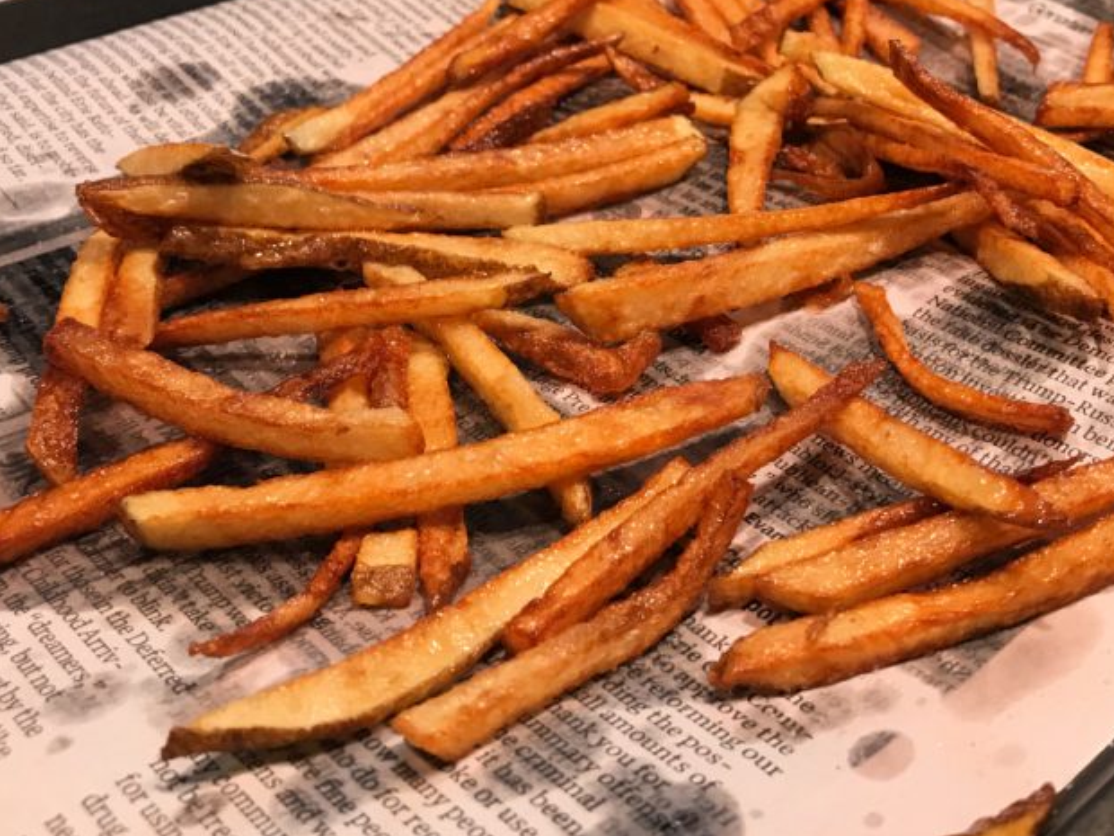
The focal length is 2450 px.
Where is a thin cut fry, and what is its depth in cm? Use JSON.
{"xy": [963, 603], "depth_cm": 39.1}
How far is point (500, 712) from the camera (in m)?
0.377
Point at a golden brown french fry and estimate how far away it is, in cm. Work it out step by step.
Pixel: (435, 471)
Opposite edges: (137, 538), (762, 400)
Apparent size = sqrt((762 - 137)^2 + (538 - 400)^2) = 640 px
Physical size ≈ 10.7 cm
Distance = focal length * physical size / apparent size = 2450 * 10.7 / 640 = 41.0 cm
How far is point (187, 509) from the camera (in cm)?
40.5
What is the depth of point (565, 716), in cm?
39.0
